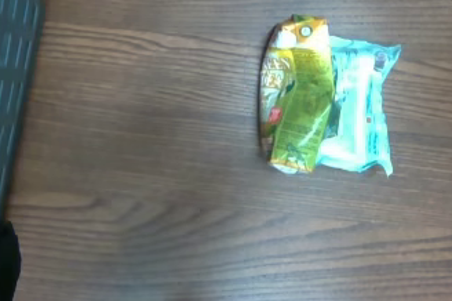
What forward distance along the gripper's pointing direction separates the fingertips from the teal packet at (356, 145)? 27 cm.
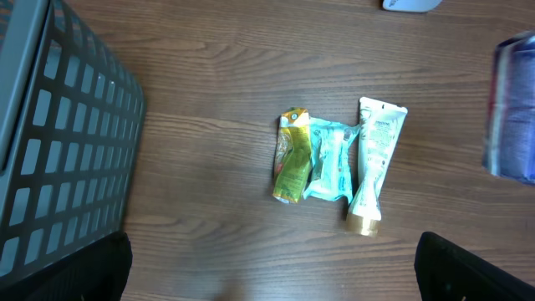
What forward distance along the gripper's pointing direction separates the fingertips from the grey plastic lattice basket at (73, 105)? 15 cm.
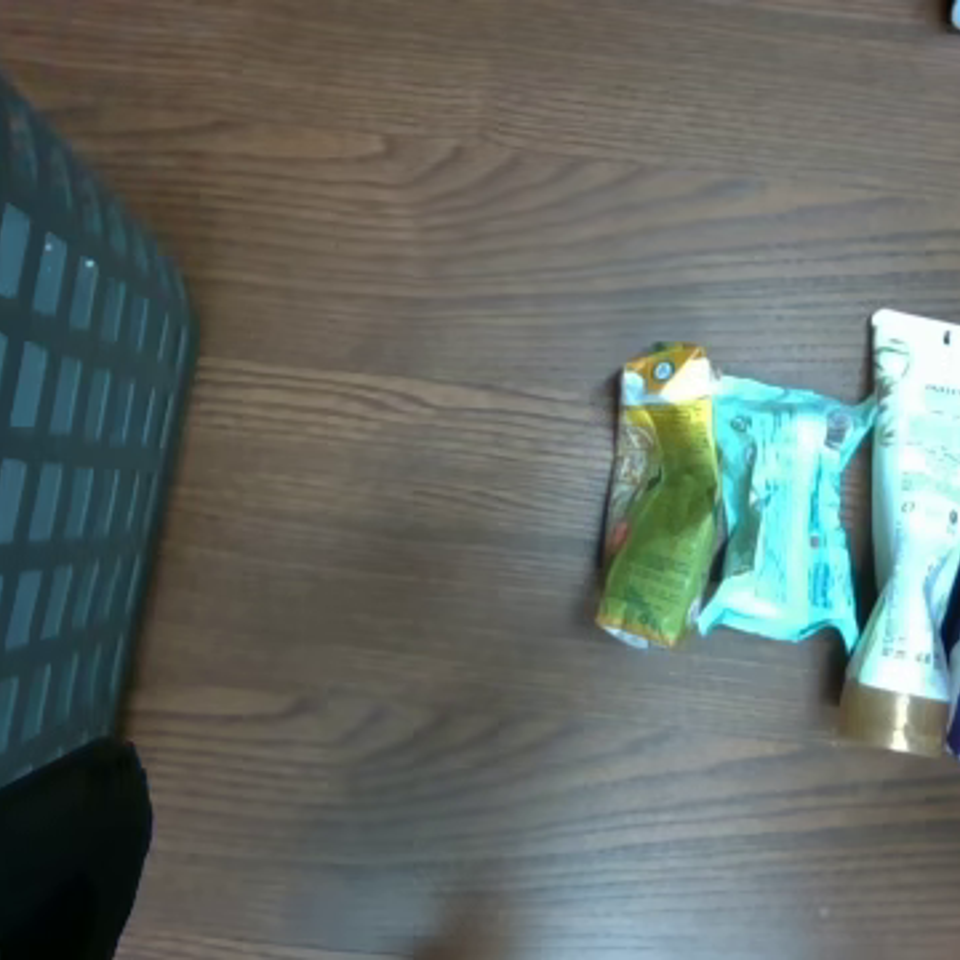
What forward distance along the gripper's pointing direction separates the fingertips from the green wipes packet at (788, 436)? 30 cm.
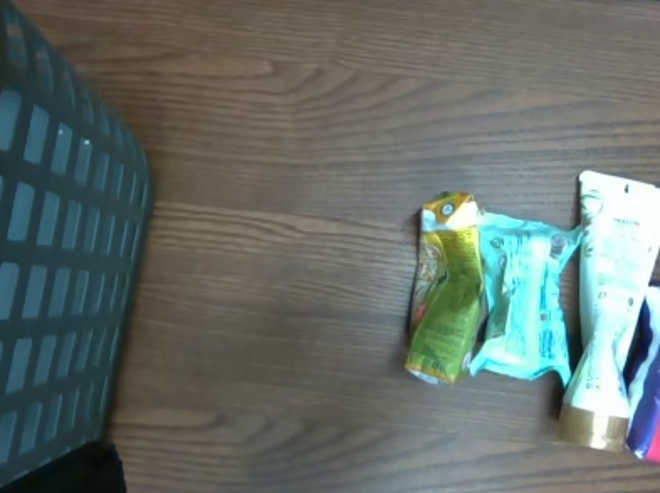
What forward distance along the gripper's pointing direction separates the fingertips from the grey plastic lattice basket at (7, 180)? 15 cm.
